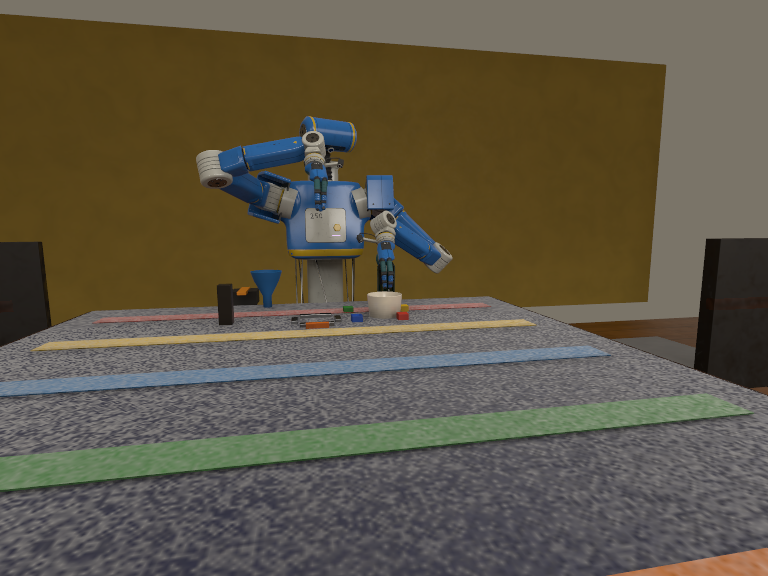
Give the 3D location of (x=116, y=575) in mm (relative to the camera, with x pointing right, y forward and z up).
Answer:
(-198, 317, -212)

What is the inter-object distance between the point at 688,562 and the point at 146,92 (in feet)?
17.53

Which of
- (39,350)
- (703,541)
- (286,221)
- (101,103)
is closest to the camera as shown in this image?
(703,541)

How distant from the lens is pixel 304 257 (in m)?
1.68

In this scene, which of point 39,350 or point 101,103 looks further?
point 101,103

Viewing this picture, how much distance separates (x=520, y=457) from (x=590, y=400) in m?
0.22

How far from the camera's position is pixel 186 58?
4424mm

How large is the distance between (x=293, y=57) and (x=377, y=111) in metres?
1.05

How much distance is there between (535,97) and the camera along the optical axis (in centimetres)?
517.9

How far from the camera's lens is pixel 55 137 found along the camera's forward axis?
429.9cm

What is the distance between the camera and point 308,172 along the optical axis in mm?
1307

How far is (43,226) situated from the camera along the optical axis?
14.379 ft

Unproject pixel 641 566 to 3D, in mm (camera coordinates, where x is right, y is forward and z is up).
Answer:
(194, 323, -210)

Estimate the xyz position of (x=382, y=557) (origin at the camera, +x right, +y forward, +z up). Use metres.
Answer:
(-0.001, 0.333, -0.209)

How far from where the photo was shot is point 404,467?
459 mm

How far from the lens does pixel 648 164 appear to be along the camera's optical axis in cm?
558.4

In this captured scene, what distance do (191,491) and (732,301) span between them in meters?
1.56

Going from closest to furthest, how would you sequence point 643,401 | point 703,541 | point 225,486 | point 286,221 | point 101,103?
point 703,541 < point 225,486 < point 643,401 < point 286,221 < point 101,103

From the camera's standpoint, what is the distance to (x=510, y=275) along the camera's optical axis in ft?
17.80

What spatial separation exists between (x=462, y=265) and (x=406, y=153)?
1.50 meters

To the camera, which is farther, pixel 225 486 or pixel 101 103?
pixel 101 103

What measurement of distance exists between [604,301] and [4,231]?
6.95m
